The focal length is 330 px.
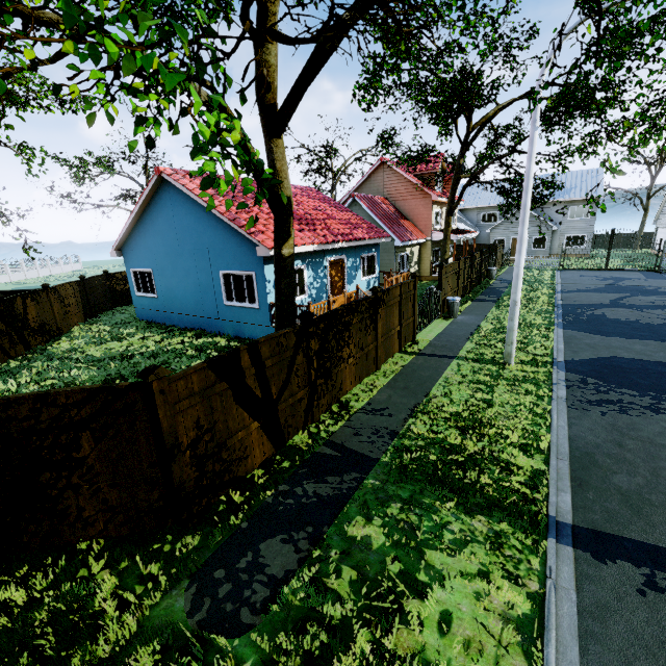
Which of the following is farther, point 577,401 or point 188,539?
point 577,401

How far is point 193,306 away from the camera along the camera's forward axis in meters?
15.3

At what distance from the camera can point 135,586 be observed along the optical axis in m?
4.38

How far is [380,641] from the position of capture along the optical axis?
12.1 ft

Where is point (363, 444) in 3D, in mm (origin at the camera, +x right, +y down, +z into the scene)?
(638, 2327, 6926)

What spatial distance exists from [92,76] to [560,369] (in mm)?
12226

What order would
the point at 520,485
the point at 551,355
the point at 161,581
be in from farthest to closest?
1. the point at 551,355
2. the point at 520,485
3. the point at 161,581

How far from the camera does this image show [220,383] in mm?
5277

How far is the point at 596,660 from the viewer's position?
11.4 ft

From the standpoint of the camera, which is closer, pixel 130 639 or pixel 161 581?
pixel 130 639

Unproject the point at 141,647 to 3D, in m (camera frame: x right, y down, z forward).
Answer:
(-2.16, 3.54, 3.74)

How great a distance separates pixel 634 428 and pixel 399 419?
5.02 meters

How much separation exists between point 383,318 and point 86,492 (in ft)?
26.6

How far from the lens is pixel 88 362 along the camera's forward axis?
11930mm

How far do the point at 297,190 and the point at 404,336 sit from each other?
478 inches

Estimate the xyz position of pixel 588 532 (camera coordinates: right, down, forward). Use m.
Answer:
(3.76, 2.93, 4.89)

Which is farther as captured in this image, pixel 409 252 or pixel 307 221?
pixel 409 252

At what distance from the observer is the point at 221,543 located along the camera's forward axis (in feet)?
16.2

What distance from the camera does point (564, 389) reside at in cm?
906

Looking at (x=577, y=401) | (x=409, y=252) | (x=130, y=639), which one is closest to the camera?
(x=130, y=639)

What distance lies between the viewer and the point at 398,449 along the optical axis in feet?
22.0

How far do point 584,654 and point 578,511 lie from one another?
86.1 inches

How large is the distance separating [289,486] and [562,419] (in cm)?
637
